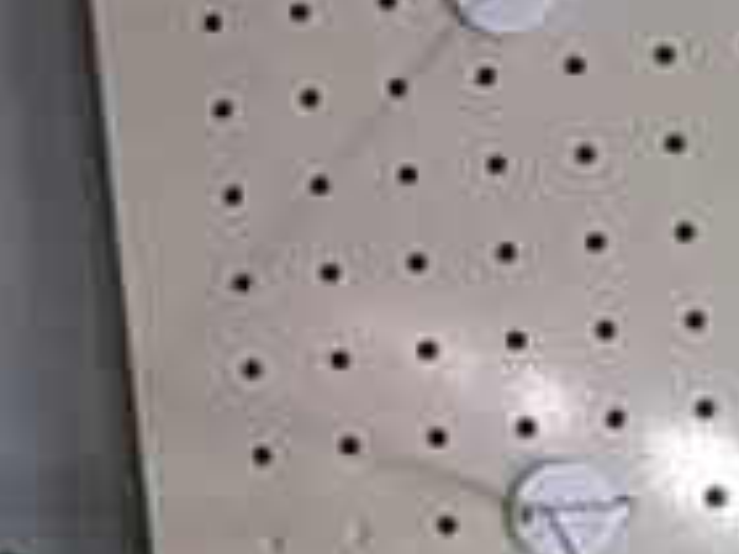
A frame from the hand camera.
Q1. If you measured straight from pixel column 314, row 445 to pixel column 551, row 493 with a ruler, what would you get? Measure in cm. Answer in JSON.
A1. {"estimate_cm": 7.8}

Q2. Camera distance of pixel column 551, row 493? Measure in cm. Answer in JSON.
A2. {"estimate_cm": 39.2}

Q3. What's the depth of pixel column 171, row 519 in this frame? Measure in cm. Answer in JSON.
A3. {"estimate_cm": 37.9}

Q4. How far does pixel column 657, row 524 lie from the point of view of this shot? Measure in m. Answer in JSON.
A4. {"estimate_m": 0.398}

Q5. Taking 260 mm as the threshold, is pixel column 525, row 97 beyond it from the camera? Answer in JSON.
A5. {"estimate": true}

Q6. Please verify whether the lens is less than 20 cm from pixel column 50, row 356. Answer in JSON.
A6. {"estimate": false}

